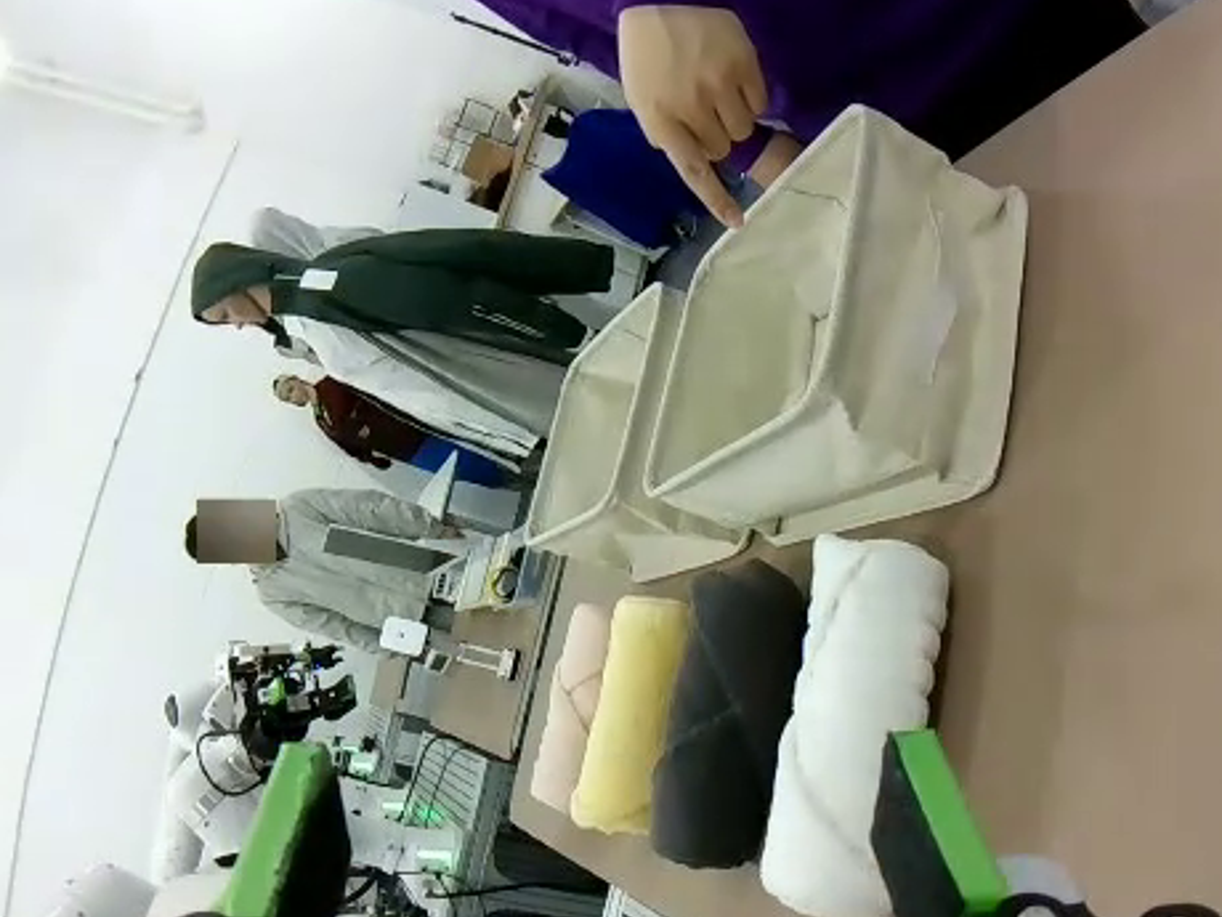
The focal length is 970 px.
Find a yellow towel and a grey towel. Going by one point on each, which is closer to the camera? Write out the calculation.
Yellow towel: pixel (652, 625), depth ~ 84.4 cm
Grey towel: pixel (734, 692), depth ~ 65.1 cm
Depths: 65.1 < 84.4
Closer: grey towel
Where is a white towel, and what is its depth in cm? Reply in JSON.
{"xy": [880, 591], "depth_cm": 51.2}
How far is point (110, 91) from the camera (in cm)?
483.0
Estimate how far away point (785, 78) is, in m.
0.85
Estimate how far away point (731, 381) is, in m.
0.79
